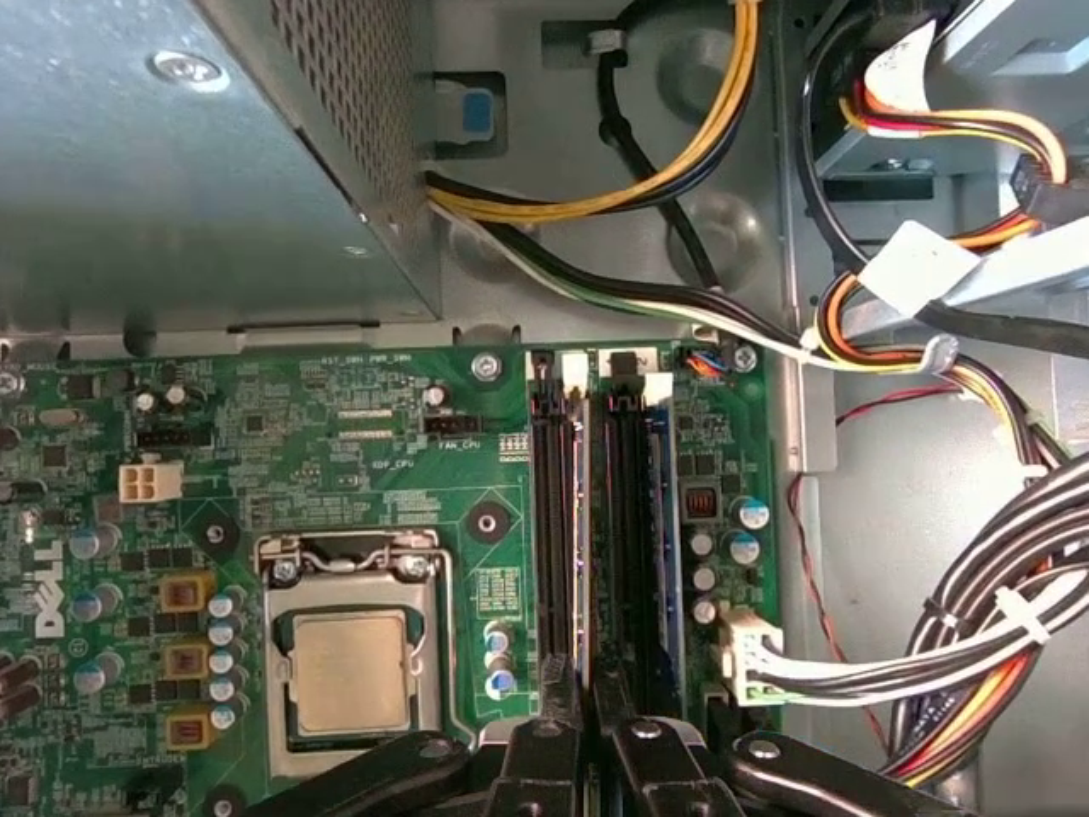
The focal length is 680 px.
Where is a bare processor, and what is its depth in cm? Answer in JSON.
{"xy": [347, 671], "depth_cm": 18.1}
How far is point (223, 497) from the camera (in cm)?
18.6
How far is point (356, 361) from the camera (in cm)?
18.9
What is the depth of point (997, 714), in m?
0.138
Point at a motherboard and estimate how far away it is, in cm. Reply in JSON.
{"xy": [341, 441], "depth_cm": 18.8}
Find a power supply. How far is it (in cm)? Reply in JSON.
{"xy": [205, 169], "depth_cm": 8.3}
